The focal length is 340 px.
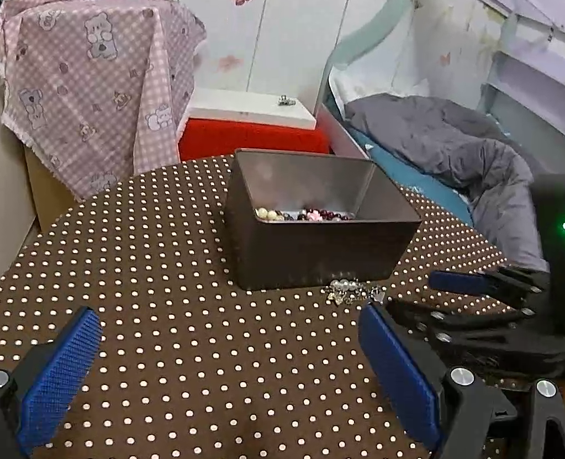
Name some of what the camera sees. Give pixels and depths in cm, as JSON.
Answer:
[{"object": "tin", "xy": [316, 248], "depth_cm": 23.7}]

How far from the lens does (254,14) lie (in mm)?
1348

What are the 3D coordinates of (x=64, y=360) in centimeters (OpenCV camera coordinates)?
(-5.9, 3.8, 7.6)

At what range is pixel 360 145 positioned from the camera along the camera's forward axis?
4.352ft

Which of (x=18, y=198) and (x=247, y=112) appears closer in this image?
(x=18, y=198)

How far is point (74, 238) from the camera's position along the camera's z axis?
240mm

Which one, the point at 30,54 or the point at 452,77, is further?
the point at 452,77

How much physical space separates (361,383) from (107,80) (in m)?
0.886

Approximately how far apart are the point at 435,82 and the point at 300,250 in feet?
6.443

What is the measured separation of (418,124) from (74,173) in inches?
52.61

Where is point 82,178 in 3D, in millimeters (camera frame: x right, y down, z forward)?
(-590, -152, 883)

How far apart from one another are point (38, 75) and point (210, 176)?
75.0 centimetres

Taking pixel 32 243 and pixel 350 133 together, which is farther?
pixel 350 133

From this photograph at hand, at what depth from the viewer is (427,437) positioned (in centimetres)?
6.4

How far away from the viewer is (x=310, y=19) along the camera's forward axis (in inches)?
55.58

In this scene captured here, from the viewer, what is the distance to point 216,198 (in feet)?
1.078

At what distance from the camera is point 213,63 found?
4.806 feet

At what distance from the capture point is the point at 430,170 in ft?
3.898
